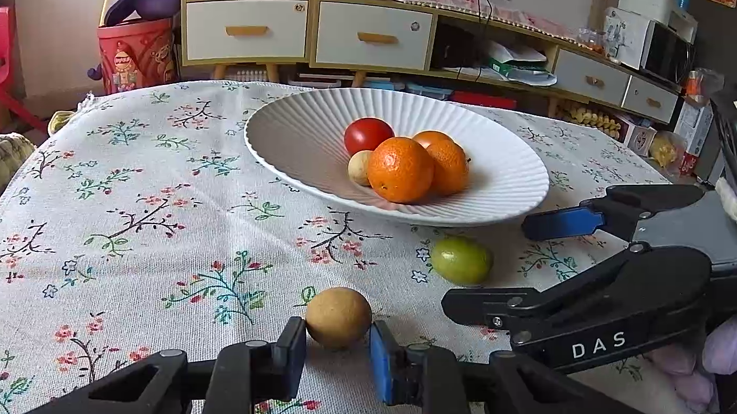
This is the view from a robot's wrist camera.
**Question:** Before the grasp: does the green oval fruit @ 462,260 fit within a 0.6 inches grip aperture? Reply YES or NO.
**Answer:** NO

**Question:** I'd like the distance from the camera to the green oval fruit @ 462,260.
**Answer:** 7.6 inches.

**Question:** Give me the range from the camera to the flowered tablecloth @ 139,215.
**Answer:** Approximately 8.6 inches.

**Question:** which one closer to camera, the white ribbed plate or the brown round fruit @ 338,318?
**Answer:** It looks like the brown round fruit is nearer.

